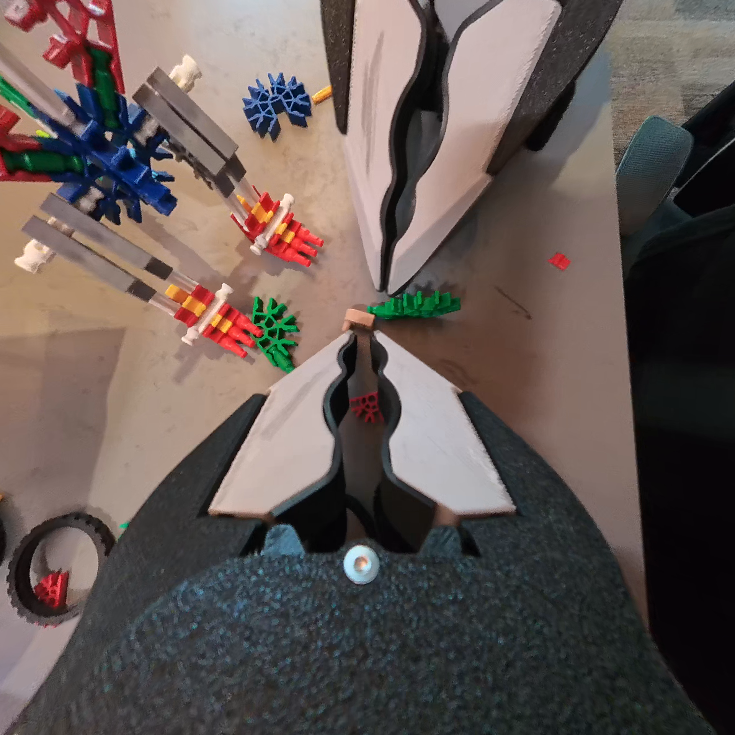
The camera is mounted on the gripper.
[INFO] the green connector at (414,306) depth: 5.7 in.
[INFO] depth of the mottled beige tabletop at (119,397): 6.3 in.
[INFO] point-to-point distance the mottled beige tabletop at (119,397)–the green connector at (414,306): 6.2 in.
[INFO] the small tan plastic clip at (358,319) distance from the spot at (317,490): 3.9 in.
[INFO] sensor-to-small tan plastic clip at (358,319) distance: 6.0 in.
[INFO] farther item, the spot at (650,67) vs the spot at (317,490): The spot at (650,67).
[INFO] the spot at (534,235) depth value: 6.5 in.
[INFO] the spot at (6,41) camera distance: 7.5 in.
